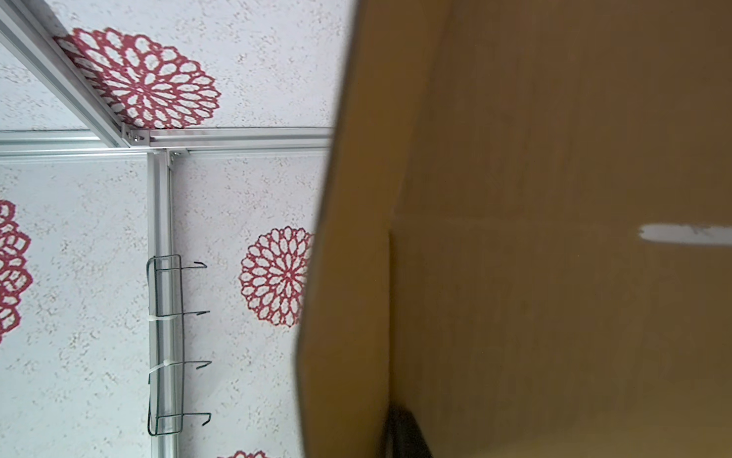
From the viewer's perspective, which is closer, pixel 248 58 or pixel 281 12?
pixel 281 12

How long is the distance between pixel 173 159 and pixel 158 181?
0.057 meters

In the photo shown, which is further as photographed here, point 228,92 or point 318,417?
point 228,92

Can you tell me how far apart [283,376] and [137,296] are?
0.876 feet

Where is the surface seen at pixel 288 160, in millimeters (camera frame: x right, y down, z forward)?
(-150, -123, 653)

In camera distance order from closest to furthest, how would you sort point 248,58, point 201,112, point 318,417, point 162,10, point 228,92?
point 318,417
point 162,10
point 248,58
point 228,92
point 201,112

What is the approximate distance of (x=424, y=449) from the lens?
7.6cm

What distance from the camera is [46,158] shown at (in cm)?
55.2

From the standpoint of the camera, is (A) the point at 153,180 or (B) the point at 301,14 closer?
(B) the point at 301,14

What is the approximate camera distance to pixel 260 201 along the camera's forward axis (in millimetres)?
624

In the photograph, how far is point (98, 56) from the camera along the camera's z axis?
0.424 m

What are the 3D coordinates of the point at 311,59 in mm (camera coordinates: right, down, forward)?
(-76, -221, 477)

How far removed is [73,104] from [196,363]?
0.385 meters

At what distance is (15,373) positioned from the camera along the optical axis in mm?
488

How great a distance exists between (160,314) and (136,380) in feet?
0.334

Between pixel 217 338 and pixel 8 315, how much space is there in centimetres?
29.8

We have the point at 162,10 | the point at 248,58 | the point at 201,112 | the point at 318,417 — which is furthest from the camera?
the point at 201,112

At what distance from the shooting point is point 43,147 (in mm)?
538

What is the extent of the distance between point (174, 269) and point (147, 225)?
0.095m

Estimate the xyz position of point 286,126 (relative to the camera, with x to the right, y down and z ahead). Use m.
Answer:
(-0.147, -0.175, 0.624)

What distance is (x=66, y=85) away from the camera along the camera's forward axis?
416 mm

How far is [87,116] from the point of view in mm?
472

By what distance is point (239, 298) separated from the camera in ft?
1.900
